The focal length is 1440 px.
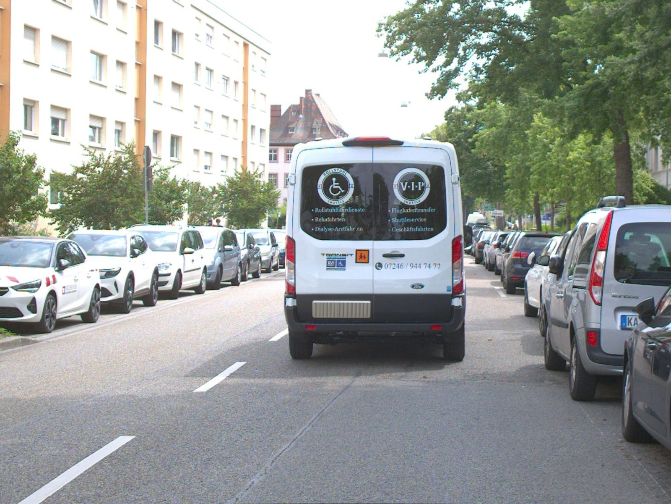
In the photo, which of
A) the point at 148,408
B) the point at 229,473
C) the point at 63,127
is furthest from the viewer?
the point at 63,127

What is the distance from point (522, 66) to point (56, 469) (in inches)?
1748

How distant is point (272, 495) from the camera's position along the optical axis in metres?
7.92

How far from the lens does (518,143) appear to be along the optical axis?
7806 centimetres

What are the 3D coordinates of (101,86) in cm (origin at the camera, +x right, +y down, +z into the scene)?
(-1002, -702, 6150)

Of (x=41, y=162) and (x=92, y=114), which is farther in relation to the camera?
(x=92, y=114)

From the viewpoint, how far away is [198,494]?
7933 mm

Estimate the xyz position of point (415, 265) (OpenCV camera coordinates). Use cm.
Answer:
(83, 14, 1488)

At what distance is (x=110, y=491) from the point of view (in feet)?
26.6

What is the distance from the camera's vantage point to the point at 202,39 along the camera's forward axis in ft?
258

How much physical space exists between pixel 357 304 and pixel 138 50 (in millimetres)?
53568

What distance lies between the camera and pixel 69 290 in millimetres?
22132

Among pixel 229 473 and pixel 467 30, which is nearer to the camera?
pixel 229 473

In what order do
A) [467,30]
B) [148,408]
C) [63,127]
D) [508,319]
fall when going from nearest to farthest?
[148,408] < [508,319] < [467,30] < [63,127]

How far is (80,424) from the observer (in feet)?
36.1

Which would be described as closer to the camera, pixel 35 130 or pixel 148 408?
pixel 148 408

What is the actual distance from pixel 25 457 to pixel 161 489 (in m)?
1.71

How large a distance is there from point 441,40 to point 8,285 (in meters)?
32.0

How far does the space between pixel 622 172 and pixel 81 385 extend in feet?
161

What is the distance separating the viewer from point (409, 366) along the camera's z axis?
51.1ft

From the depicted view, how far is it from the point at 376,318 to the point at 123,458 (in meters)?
5.95

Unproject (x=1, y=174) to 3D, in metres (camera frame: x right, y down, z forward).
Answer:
(-10.57, -2.42, 45.53)

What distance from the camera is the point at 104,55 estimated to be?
61.8 metres
